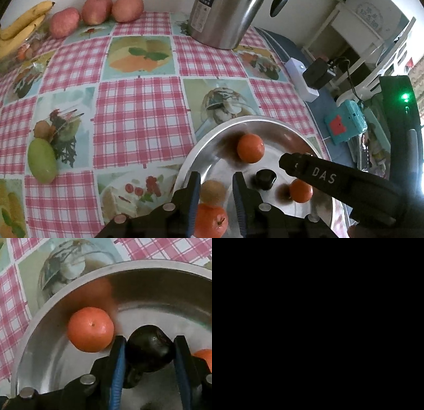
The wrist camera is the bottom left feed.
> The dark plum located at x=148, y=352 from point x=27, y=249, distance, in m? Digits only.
0.200
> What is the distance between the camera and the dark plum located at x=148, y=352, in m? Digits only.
0.110
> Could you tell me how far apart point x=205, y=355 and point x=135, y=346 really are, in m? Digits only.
0.051
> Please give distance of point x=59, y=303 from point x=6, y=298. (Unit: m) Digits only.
0.109
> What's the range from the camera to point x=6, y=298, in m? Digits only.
0.226
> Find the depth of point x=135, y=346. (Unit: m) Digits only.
0.113
